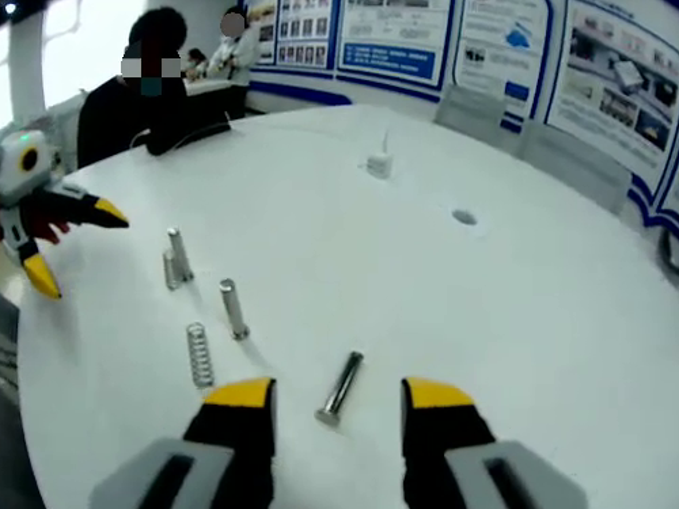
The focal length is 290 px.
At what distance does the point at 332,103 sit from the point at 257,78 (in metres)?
1.70

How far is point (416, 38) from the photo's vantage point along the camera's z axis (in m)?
1.77

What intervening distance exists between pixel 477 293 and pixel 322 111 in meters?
0.82

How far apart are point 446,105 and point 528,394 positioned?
1.98 m

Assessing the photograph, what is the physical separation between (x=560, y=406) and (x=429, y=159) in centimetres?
54.6

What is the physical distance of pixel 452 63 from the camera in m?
1.68

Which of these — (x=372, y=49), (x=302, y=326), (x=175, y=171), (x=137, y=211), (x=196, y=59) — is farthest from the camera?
(x=196, y=59)

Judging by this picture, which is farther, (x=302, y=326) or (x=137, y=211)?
(x=137, y=211)

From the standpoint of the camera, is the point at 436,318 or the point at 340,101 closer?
the point at 436,318

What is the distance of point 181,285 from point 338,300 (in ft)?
0.51

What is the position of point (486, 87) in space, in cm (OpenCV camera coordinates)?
(105.9, -119.0, 159.3)

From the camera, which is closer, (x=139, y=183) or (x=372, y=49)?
(x=139, y=183)

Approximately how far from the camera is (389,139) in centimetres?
67.6

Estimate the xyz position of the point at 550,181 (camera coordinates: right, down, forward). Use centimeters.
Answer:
(62.1, -21.1, 65.2)

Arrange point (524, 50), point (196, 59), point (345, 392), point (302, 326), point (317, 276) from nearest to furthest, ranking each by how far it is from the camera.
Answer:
point (345, 392), point (302, 326), point (317, 276), point (524, 50), point (196, 59)

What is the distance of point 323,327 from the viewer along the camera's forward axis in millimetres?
234

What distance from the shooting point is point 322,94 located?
281.9 centimetres

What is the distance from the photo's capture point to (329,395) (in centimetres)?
18.6

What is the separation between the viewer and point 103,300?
217 mm

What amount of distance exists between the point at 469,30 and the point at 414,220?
6.808 ft

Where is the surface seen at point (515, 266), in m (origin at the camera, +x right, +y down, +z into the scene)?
(0.227, 0.017, 0.320)

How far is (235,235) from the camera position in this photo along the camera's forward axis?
319 mm

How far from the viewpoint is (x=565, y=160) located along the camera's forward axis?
0.67 metres
